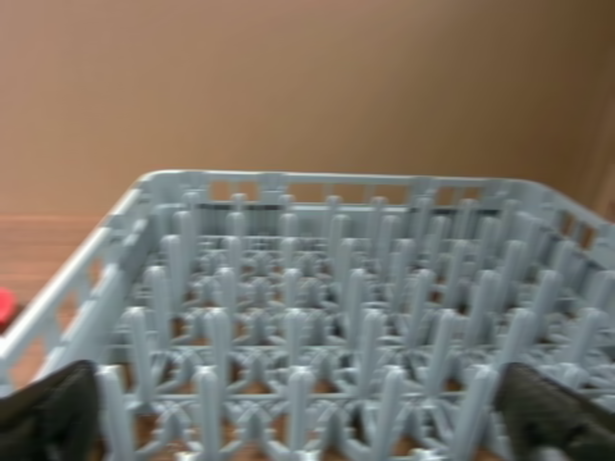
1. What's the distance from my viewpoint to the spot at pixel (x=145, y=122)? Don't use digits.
Fifty-five centimetres
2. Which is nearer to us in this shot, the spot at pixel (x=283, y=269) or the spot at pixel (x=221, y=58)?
The spot at pixel (x=283, y=269)
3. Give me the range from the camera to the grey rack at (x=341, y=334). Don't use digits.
Forty centimetres
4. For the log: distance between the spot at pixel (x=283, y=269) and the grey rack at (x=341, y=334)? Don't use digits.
Nine centimetres
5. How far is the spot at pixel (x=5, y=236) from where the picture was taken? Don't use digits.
Fifty-three centimetres
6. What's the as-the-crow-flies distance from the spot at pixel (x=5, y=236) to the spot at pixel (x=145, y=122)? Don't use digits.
Twenty-three centimetres
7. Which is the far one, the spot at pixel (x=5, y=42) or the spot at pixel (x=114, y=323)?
The spot at pixel (x=5, y=42)
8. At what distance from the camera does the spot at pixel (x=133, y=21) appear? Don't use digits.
Fifty centimetres
